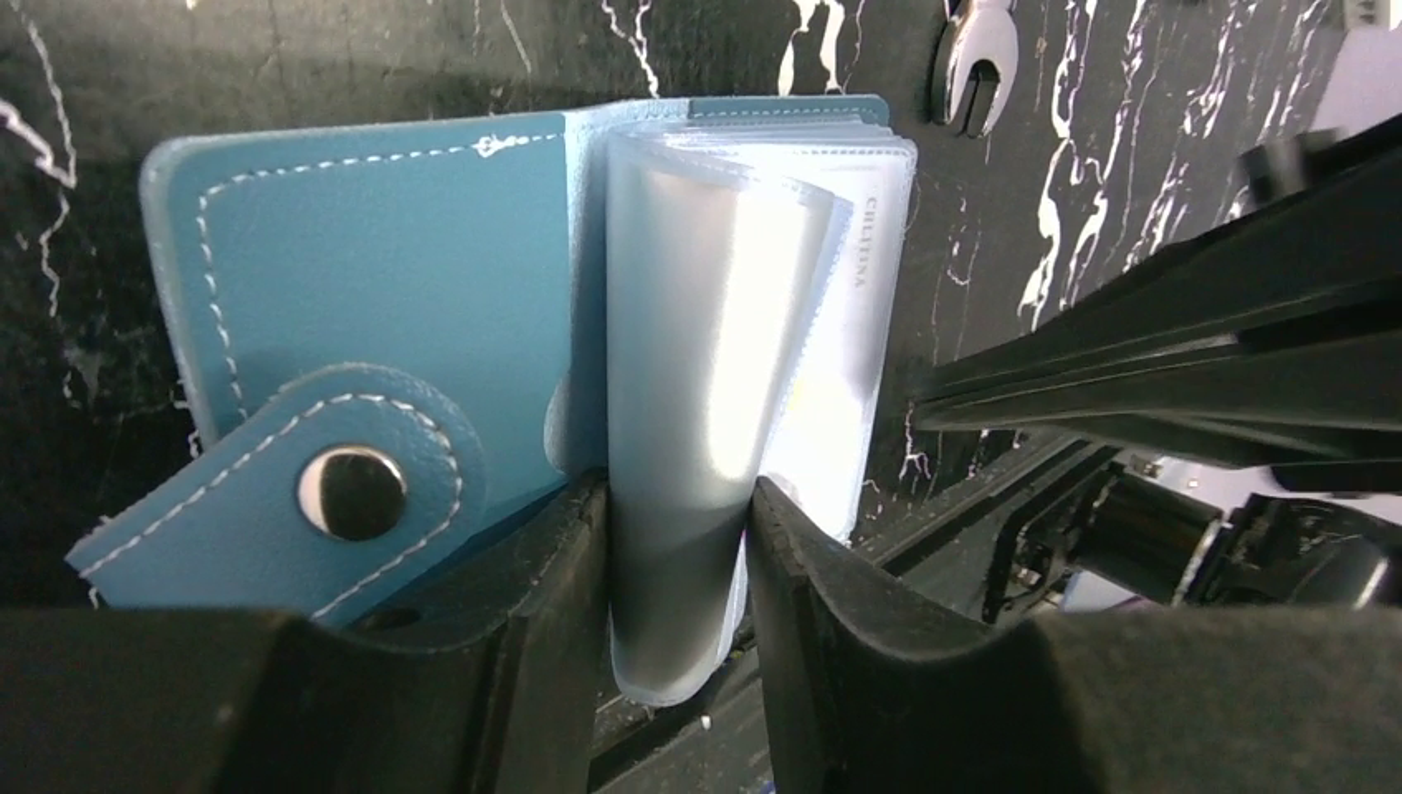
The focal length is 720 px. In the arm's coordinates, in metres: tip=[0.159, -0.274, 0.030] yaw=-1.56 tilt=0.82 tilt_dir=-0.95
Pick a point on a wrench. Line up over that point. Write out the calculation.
Wrench: at (976, 57)
Where the gripper would land: (619, 453)
Gap right in the picture ~ 0.119 m
Gap up in the picture ~ 0.083 m
Picture right, in the arm's axes = (cos(yaw), sin(yaw)) = (cos(-1.56), sin(-1.56)) = (0.011, -1.000)
Picture up, in the arm's axes = (-sin(yaw), cos(yaw)) = (1.000, 0.011)
Move = gap right * picture right + gap up * picture up = 0.119 * (0.011, -1.000) + 0.083 * (1.000, 0.011) = (0.084, -0.118) m
Goal = tip + move = (0.159, -0.274) + (0.084, -0.118) = (0.243, -0.392) m
Distance to move = sqrt(0.084**2 + (-0.118)**2) = 0.145 m
Lined up before the move (within 0.02 m)? 0.145 >= 0.02, so no
